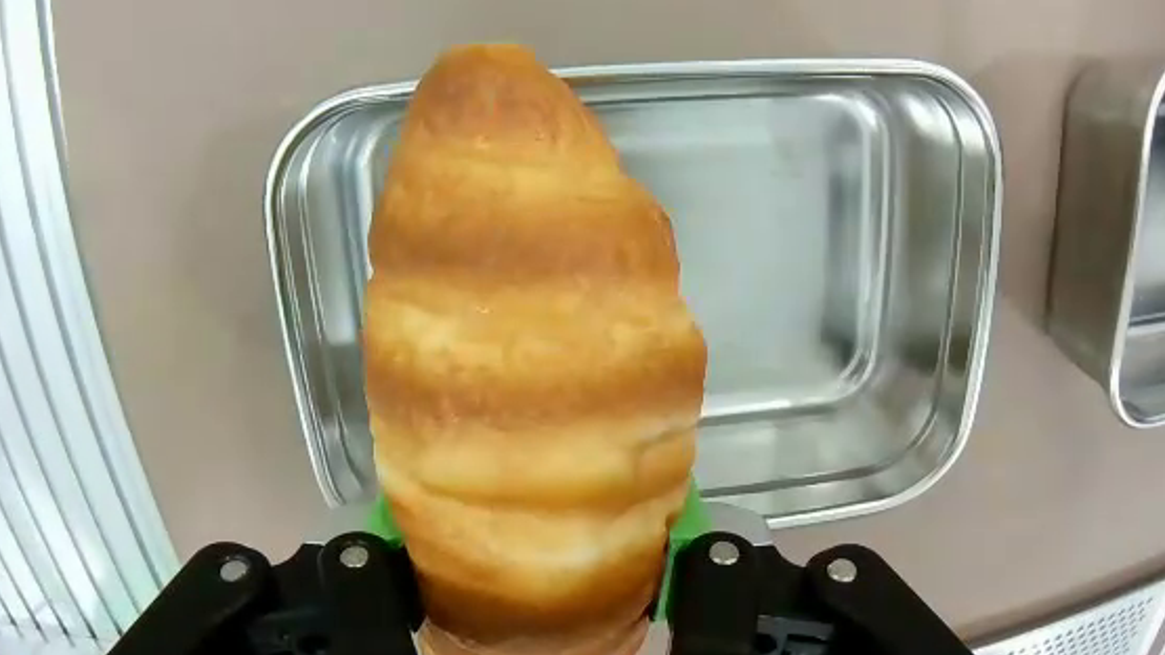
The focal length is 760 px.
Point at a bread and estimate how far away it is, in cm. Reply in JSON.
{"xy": [530, 353], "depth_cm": 9.7}
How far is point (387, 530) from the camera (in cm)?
10.9
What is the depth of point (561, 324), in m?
0.099
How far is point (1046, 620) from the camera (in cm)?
28.6
